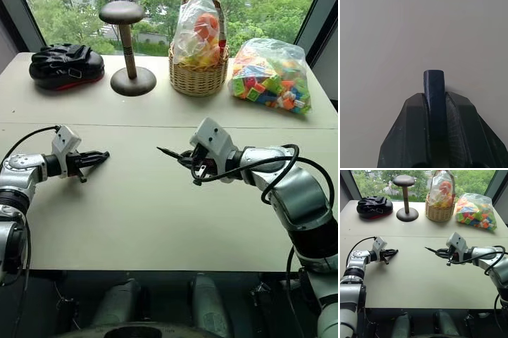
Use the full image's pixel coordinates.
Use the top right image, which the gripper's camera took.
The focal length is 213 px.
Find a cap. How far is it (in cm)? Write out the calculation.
Location: (435, 88)
Opposite edges: (433, 70), (438, 140)
Span in pixels = √((438 − 433)² + (140 − 70)²) = 70 px
Physical span ≈ 3.2 cm
Distance from the camera = focal length × physical span ÷ span in pixels = 213 × 3.2 ÷ 70 = 9.7 cm
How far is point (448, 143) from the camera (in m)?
0.09
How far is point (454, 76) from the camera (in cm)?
11.1
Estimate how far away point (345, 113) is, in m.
0.10
